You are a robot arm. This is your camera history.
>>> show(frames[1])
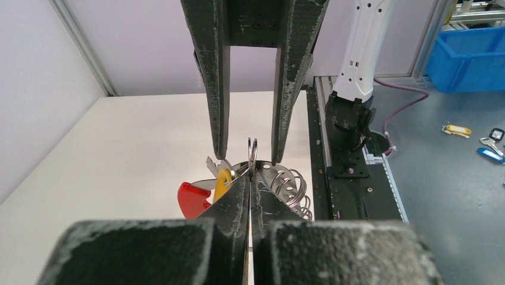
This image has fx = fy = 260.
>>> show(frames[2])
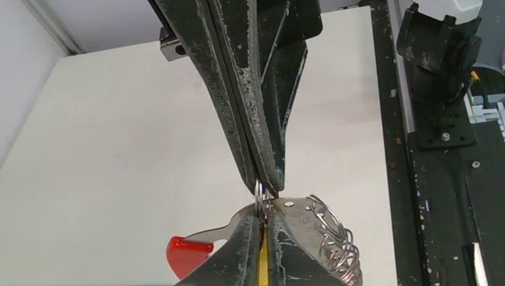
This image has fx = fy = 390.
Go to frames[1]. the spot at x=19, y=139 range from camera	625 mm
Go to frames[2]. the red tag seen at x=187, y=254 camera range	179 mm
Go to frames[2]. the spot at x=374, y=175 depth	518 mm
